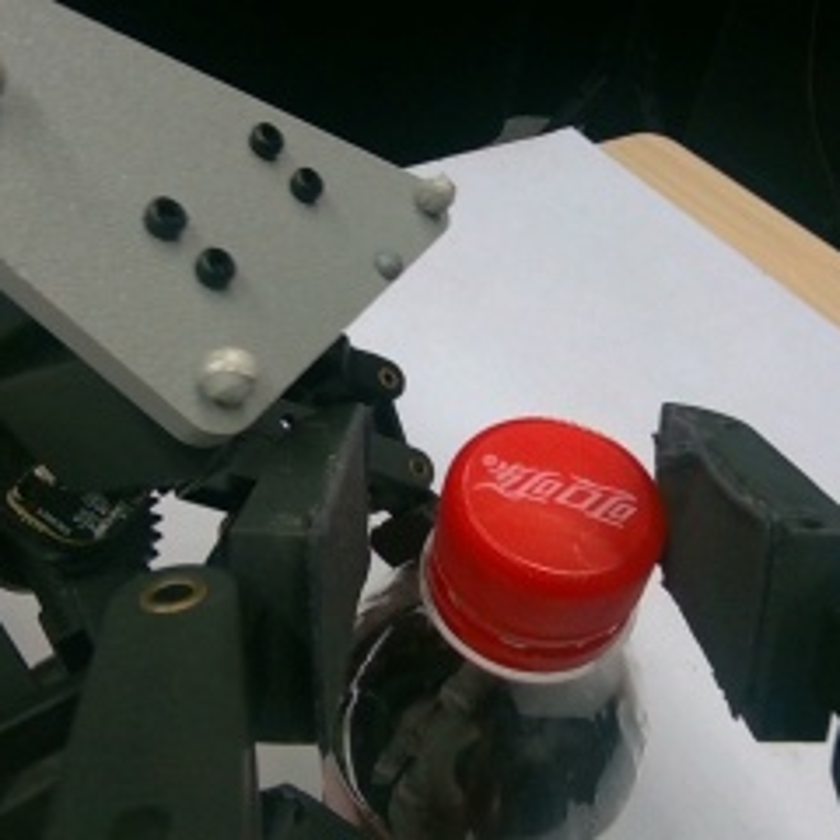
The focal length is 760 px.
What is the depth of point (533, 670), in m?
0.098
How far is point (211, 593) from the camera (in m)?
0.067
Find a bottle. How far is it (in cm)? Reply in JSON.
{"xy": [491, 719], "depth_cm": 11.6}
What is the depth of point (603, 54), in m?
1.426
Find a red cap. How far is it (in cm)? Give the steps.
Location: (547, 537)
Endpoints: (443, 500), (639, 593)
Apparent size = √((639 − 443)² + (593 − 500)²) = 217 px
Real size ≈ 2.7 cm
Depth = focal length × real size / apparent size = 760 × 2.7 / 217 = 9.5 cm
